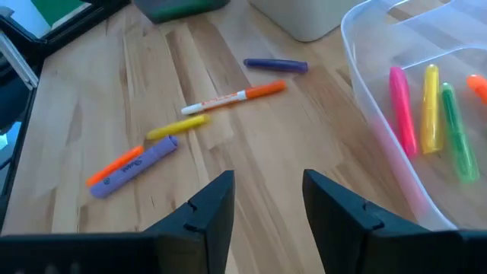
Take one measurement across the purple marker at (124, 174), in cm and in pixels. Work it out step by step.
Physical span: about 12.3 cm
Edges: (93, 195), (177, 139)
Span in pixels = sqrt((177 - 93)^2 + (195 - 139)^2) = 101 px
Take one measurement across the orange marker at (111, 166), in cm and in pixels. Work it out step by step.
Physical span: about 8.6 cm
Edges: (87, 183), (142, 147)
Span in pixels = sqrt((142 - 87)^2 + (183 - 147)^2) = 66 px
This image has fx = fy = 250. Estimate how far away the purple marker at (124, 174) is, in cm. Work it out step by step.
Distance from the camera = focal length * physical span / span in pixels = 250 * 12.3 / 101 = 30.4 cm
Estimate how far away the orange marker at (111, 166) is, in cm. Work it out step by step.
Distance from the camera = focal length * physical span / span in pixels = 250 * 8.6 / 66 = 32.6 cm
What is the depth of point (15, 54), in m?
0.534
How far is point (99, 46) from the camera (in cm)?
52.6
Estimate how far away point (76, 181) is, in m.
0.337
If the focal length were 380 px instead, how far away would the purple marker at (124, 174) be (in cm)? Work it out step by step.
Distance from the camera = focal length * physical span / span in pixels = 380 * 12.3 / 101 = 46.3 cm
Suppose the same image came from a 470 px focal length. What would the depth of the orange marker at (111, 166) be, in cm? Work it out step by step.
Distance from the camera = focal length * physical span / span in pixels = 470 * 8.6 / 66 = 61.2 cm
